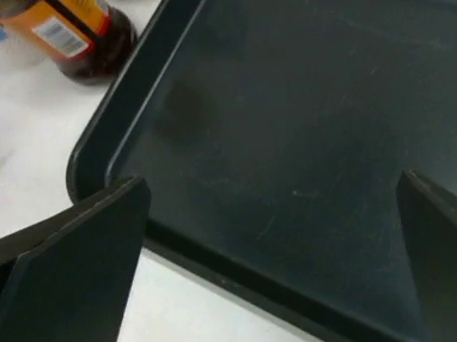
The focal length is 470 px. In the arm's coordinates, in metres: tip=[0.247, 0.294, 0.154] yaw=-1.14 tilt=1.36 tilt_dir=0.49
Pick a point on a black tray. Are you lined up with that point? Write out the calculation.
Black tray: at (305, 68)
Where the gripper would land, going straight down: (348, 263)
Error right in the picture: about -0.019 m
Error up in the picture: about 0.131 m
Picture right, in the arm's axes = (cos(yaw), sin(yaw)) = (cos(-1.14), sin(-1.14)) = (0.418, -0.909)
Picture up, in the arm's axes = (-sin(yaw), cos(yaw)) = (0.909, 0.418)
Move = error right * picture right + error up * picture up = -0.019 * (0.418, -0.909) + 0.131 * (0.909, 0.418) = (0.111, 0.072) m
Target = tip + move = (0.247, 0.294) + (0.111, 0.072) = (0.358, 0.366) m
Distance to move = sqrt(0.111^2 + 0.072^2) = 0.132 m
Lined up (within 0.02 m)? 0.132 >= 0.02, so no
